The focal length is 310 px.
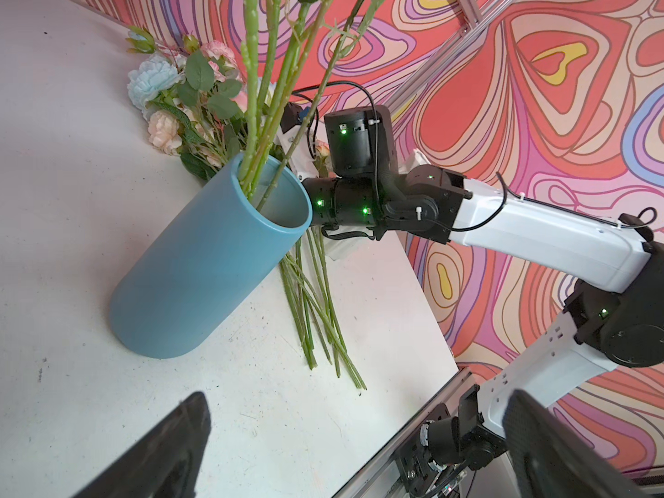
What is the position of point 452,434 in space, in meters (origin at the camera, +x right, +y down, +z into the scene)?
(0.191, 0.273, 0.482)

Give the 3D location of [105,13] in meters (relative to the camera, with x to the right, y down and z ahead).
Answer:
(-0.369, -0.361, 0.519)

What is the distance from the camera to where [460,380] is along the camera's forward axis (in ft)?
2.36

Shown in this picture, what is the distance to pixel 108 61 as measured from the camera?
0.46 meters

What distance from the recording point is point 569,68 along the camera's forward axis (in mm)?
638

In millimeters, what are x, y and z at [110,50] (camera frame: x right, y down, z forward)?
(-325, -275, 469)

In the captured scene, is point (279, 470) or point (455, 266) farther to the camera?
point (455, 266)

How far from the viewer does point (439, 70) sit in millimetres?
836

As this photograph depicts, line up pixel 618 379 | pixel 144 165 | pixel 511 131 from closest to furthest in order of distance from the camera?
pixel 144 165, pixel 618 379, pixel 511 131

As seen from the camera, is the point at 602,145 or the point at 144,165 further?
the point at 602,145

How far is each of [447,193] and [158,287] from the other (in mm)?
275

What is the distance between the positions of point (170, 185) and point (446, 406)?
62.8cm

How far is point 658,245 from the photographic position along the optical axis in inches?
11.09

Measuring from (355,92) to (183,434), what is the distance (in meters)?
0.90

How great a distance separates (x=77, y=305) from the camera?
1.000 ft

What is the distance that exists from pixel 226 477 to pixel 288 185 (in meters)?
0.28

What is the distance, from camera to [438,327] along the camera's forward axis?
831 millimetres

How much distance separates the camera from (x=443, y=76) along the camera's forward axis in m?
0.83

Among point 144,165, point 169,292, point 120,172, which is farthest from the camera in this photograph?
point 144,165

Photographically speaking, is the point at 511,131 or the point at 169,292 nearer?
the point at 169,292

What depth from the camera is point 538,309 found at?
26.57 inches

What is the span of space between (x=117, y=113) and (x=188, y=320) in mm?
318

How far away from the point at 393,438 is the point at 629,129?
2.379ft
